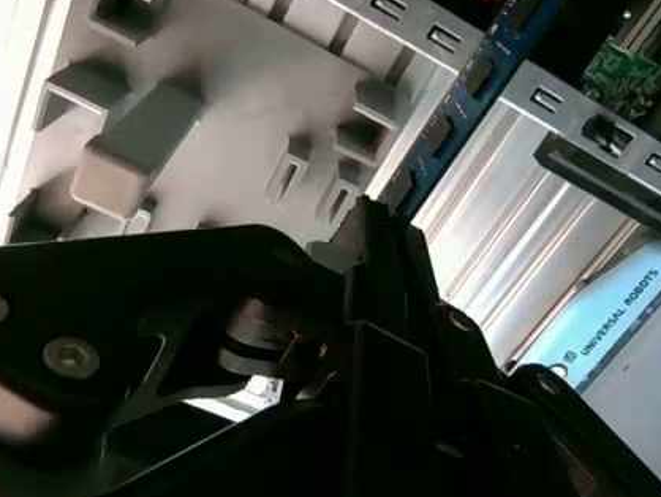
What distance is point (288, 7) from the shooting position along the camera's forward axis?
0.376 m

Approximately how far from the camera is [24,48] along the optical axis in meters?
0.387

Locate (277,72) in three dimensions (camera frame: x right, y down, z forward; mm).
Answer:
(-32, -107, 388)

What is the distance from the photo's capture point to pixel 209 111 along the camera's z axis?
0.399 meters

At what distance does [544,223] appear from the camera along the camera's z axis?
43.7 centimetres

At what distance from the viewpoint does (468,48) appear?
220 millimetres

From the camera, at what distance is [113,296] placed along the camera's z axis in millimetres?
89

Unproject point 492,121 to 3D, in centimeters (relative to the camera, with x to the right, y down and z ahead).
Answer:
(10.3, -8.1, 40.4)

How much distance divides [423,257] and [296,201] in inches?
11.16

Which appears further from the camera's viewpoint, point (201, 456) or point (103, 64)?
point (103, 64)

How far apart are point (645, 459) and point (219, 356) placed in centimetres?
52.0

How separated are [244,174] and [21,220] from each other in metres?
0.149

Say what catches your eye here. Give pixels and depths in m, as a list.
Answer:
- plate (214, 89): 0.393 m
- ram (483, 67): 0.161 m

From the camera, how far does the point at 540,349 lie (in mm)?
449

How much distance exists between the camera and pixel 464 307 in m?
0.470

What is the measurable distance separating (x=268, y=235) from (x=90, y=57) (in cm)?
31.6

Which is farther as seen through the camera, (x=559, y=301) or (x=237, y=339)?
(x=559, y=301)

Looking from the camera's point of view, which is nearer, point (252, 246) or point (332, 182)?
point (252, 246)
